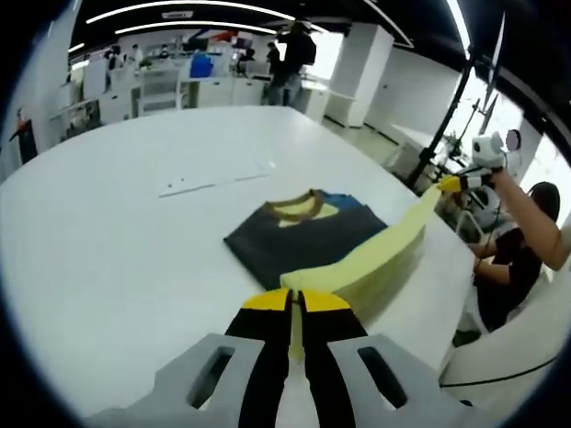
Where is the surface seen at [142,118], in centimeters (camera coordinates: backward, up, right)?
(-60.2, 40.6, -62.7)

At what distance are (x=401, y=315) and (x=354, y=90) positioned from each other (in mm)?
4277

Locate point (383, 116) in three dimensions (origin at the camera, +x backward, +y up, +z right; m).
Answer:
(-3.926, 2.403, 2.400)

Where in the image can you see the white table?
(112, 258)

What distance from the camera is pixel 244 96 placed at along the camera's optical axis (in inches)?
79.00

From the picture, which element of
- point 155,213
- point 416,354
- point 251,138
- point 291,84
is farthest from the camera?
point 291,84

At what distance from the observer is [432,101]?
2.832 metres

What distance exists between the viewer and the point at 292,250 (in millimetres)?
314

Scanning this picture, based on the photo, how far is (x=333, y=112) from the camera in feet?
12.342

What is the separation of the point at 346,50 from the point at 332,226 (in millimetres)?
4651

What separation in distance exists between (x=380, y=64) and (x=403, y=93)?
2.918 ft

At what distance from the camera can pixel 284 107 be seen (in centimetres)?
99.5

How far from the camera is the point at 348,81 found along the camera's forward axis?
10.898ft

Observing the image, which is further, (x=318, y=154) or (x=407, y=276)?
(x=318, y=154)

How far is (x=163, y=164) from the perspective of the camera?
407 millimetres

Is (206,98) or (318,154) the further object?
(206,98)

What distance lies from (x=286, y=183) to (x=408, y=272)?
1.116ft

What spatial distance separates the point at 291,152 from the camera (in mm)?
578
